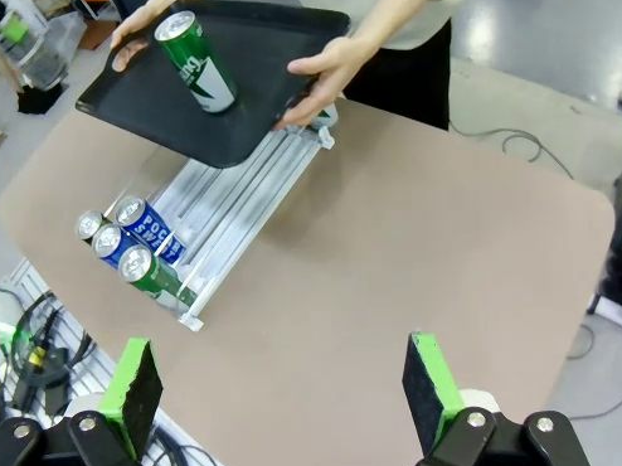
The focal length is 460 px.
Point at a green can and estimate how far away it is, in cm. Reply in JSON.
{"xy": [180, 33], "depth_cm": 50.7}
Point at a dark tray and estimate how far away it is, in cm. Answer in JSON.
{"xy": [256, 38], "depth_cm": 67.7}
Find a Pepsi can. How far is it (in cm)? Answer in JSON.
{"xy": [137, 218], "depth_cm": 60.9}
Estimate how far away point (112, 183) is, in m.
0.879
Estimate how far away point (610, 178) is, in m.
1.444
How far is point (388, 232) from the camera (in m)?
0.640
